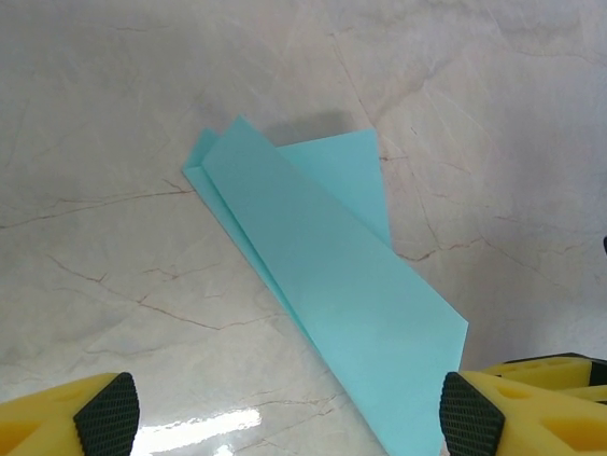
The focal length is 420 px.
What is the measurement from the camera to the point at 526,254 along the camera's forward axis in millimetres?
262

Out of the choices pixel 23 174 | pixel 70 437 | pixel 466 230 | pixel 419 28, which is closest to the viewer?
pixel 70 437

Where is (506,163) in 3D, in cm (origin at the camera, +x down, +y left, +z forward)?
(-3.7, -11.6, 24.7)

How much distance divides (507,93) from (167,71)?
0.639 feet

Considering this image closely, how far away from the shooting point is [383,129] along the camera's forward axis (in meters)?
0.194

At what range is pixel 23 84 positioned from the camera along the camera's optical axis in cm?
11.7

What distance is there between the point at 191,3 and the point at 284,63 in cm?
4.0

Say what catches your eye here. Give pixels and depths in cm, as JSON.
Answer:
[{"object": "paper plane", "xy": [323, 276], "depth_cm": 17.1}]

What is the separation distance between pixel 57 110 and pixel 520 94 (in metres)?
0.243

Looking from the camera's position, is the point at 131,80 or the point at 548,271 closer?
the point at 131,80

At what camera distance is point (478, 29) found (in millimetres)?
229

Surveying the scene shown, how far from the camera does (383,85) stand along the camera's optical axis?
0.193m

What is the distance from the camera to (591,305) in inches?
12.24

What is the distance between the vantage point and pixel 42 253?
12.0 centimetres

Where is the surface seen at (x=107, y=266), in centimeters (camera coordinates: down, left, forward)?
(1.2, 6.2, 13.0)

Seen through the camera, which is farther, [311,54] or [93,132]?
[311,54]

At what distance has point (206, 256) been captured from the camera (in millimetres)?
149
